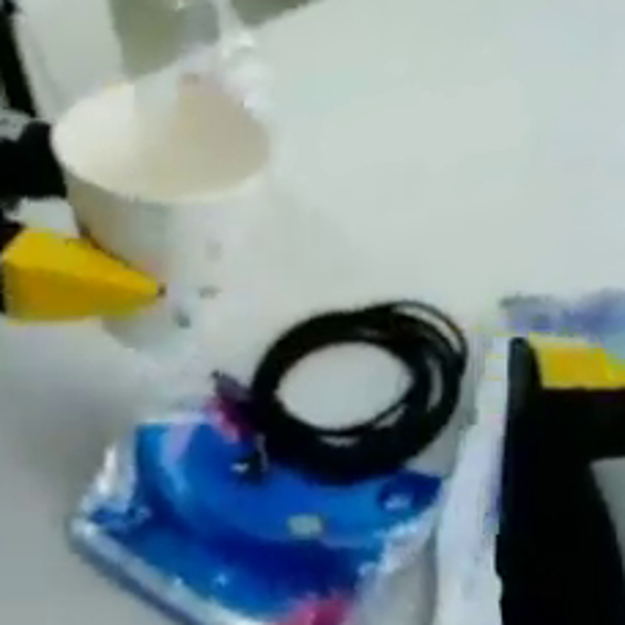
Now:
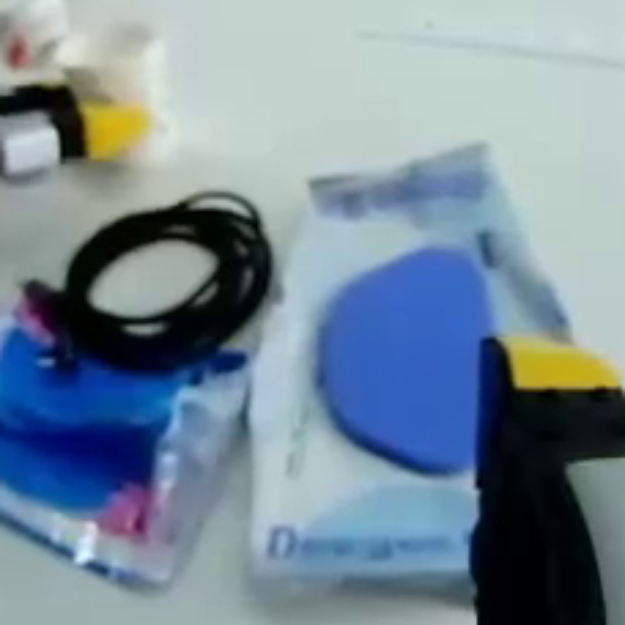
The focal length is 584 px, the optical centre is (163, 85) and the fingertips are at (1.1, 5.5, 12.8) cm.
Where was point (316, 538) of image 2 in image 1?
out of view
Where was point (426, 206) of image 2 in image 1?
[608, 339]
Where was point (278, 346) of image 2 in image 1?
[467, 472]
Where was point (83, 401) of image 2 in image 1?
[274, 512]
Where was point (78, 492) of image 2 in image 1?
[255, 596]
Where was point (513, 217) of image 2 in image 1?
out of view
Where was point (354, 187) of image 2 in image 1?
[545, 311]
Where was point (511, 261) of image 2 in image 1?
out of view
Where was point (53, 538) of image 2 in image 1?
out of view
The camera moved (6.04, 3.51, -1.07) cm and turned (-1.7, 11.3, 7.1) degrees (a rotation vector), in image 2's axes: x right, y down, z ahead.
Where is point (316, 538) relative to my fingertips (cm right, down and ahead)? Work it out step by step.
Match in image 1: out of view, so can't triangulate
Depth by eye: about 13.3 cm
Right of the camera: about 4.6 cm
Down from the camera: about 13.8 cm
From the fingertips = (right, down, depth) - fingertips = (4.6, 13.8, 13.3) - (1.1, 5.5, 12.8) = (3.5, 8.3, 0.5) cm
Is that point where the fingertips would close? no
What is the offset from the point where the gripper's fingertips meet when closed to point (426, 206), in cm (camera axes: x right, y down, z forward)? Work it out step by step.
Match in image 1: (608, 339)
Lens distortion: too large to triangulate
Depth by eye: about 26.3 cm
Right of the camera: about 12.9 cm
Down from the camera: about 6.0 cm
From the fingertips = (right, down, depth) - fingertips = (12.9, 6.0, 26.3) - (1.1, 5.5, 12.8) = (11.8, 0.5, 13.5) cm
Is that point where the fingertips would close? no
